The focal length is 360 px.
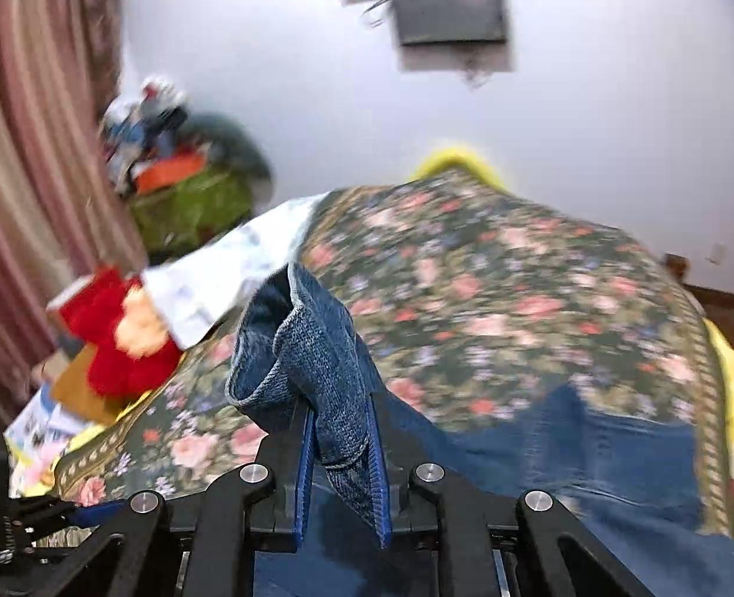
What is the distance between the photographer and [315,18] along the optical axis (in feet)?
3.66

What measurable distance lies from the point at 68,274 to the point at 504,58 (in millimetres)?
2039

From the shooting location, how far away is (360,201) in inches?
29.31

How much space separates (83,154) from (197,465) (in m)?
1.71

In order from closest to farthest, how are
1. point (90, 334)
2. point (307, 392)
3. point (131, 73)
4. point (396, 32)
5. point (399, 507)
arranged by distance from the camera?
point (399, 507), point (307, 392), point (90, 334), point (396, 32), point (131, 73)

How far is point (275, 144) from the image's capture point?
1527 millimetres

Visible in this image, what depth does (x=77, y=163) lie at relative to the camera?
1213 millimetres

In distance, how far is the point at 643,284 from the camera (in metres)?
0.43

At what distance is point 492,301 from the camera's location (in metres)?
0.47

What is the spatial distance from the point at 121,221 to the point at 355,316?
1.54 m

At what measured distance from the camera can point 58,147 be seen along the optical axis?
1.11 metres

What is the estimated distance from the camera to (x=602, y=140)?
105.1 centimetres

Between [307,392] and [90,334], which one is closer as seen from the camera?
[307,392]

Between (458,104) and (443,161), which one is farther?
(443,161)

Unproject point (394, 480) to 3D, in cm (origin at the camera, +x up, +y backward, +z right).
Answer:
(-4.1, -7.5, 0.7)

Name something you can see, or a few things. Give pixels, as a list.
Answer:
- plain pale wall (628, 117)

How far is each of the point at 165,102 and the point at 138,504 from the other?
1728mm

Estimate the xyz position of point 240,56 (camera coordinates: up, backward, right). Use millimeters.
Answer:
(1099, -1288, -543)
